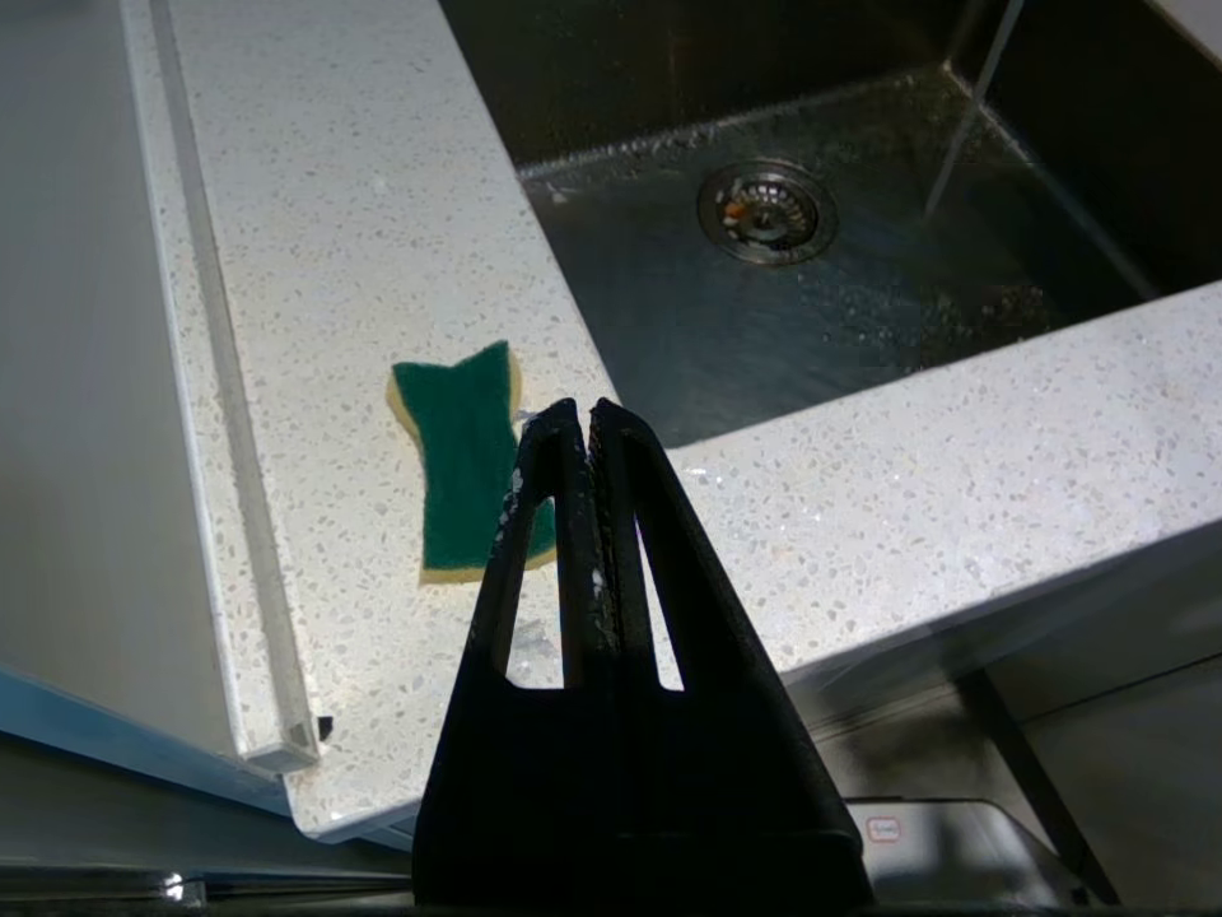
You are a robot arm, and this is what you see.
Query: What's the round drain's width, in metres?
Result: 0.116 meters
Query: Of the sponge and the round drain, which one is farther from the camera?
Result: the round drain
